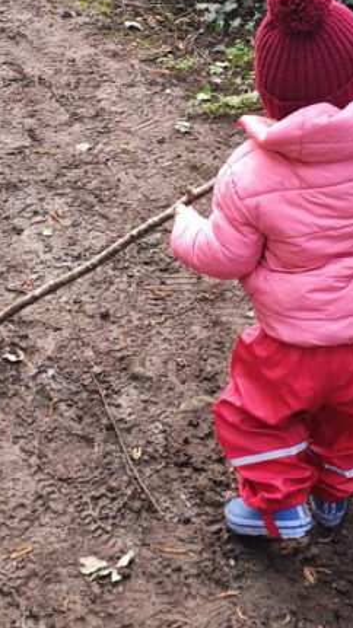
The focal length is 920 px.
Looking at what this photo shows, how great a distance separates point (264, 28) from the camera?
210 centimetres

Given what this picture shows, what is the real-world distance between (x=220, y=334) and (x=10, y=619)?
1.29 m

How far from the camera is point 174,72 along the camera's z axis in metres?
5.07

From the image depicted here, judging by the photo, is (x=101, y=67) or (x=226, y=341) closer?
(x=226, y=341)

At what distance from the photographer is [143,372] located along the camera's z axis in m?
3.33

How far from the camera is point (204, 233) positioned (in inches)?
92.0

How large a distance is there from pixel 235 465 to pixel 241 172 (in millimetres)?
828

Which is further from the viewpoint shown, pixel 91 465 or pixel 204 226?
pixel 91 465

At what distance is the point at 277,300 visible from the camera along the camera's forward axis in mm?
2305

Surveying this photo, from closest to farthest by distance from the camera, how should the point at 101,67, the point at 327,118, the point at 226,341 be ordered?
the point at 327,118
the point at 226,341
the point at 101,67

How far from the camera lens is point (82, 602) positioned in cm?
265

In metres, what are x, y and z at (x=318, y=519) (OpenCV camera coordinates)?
(0.42, 0.59, 2.81)

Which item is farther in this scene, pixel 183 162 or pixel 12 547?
pixel 183 162

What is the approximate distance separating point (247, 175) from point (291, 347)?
0.45 metres

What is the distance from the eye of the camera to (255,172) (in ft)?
7.19

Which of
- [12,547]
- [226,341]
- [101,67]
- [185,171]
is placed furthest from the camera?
[101,67]

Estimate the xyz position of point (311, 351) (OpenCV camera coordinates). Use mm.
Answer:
(337, 89, 2338)

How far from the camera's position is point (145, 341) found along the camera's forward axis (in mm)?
3458

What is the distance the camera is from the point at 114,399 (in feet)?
10.6

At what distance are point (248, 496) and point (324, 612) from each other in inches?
14.0

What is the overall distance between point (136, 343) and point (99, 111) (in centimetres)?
175

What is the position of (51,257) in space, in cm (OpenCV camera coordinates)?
(-51, -24, 380)

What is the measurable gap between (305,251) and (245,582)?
1.01 m
